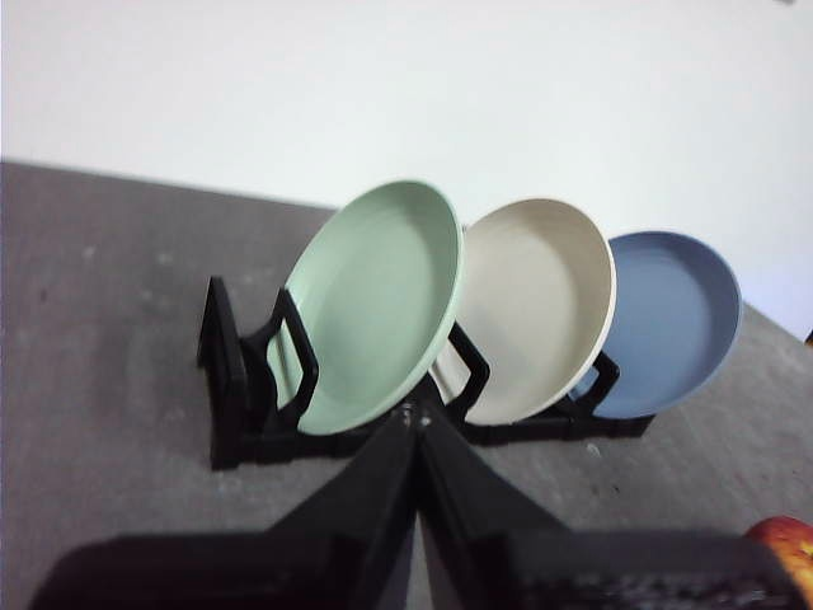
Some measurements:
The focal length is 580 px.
[request] how much distance between gripper fingers and the apple at column 789, row 536
Give it in inches. Round it.
[reply] 16
[request] How far in front of the end effector tip, along its axis, is the green plate at column 374, row 285? Give it in inches. Round it.
[reply] 12
